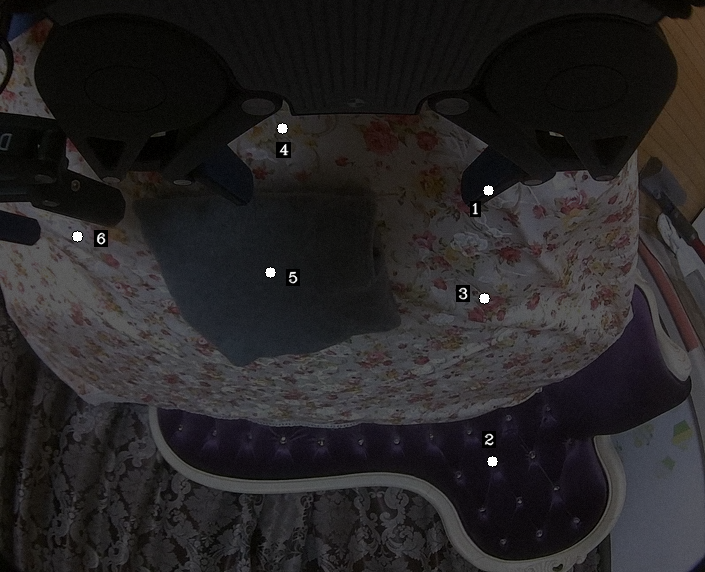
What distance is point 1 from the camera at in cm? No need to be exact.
11
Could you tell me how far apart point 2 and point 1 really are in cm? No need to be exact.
79
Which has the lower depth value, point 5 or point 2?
point 5
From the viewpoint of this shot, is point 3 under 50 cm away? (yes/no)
yes
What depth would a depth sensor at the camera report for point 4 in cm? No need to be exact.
19
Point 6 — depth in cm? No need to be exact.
24
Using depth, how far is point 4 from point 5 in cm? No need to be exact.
10
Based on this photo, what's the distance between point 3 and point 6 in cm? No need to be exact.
43
